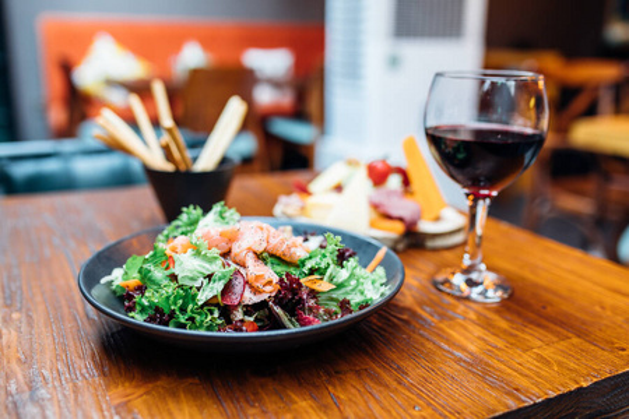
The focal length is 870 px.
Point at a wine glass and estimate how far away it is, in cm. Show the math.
Location: (482, 154)
Edges: (471, 299), (491, 70)
Span in pixels = sqrt((491 - 471)^2 + (299 - 70)^2) = 230 px
Actual span: about 20.0 cm
Depth = focal length * actual span / span in pixels = 870 * 20.0 / 230 = 75.7 cm
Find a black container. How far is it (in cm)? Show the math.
Location: (190, 187)
Edges: (155, 194), (232, 178)
Span in pixels = sqrt((232 - 155)^2 + (194 - 178)^2) = 79 px
Actual span: about 8.1 cm
Depth = focal length * actual span / span in pixels = 870 * 8.1 / 79 = 89.2 cm
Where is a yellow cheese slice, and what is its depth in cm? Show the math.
Location: (422, 182)
Edges: (407, 137), (435, 218)
Span in pixels = sqrt((435 - 407)^2 + (218 - 137)^2) = 86 px
Actual span: about 9.1 cm
Depth = focal length * actual span / span in pixels = 870 * 9.1 / 86 = 92.1 cm
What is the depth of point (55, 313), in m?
0.73
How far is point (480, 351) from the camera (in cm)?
67.9
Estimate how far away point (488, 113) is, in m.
0.76
